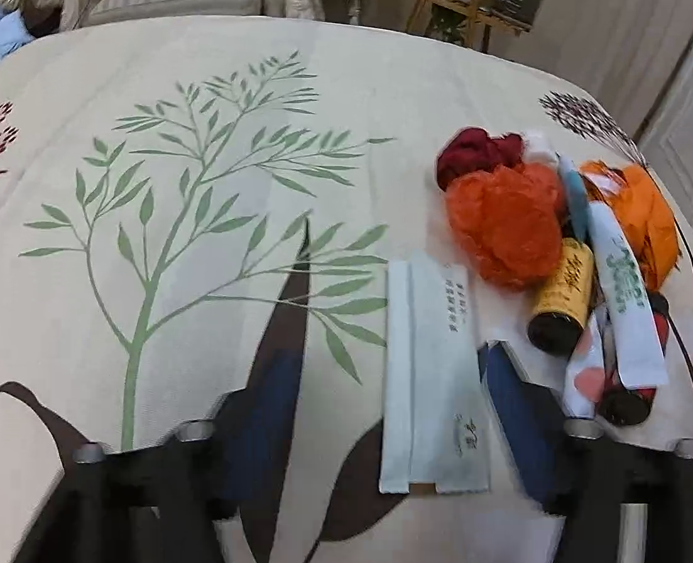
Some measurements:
Input: What is the depth value of the yellow bottle at pixel (562, 295) in centimetres?
Output: About 12.9 centimetres.
Input: How much larger is the depth of the surface at (588, 31) than that of the white tube at pixel (628, 301) in centimetres?
Output: About 115.7 centimetres.
Input: How far from the flat white packet at pixel (436, 377) is the flower-print tablecloth at pixel (144, 188) in centimetres?
Output: About 15.2 centimetres.
Input: Does the flower-print tablecloth at pixel (144, 188) appear closer to the camera than the crumpled orange bag at pixel (509, 232) in this picture? (yes/no)
Output: No.
Input: What is the depth separation between the surface at (505, 499) and the surface at (404, 346), the farther of the two in centimetres?
Output: About 3.1 centimetres.
Input: Judge whether the flat white packet at pixel (436, 377) lies more than 20 centimetres away from the camera. (yes/no)
Output: No.
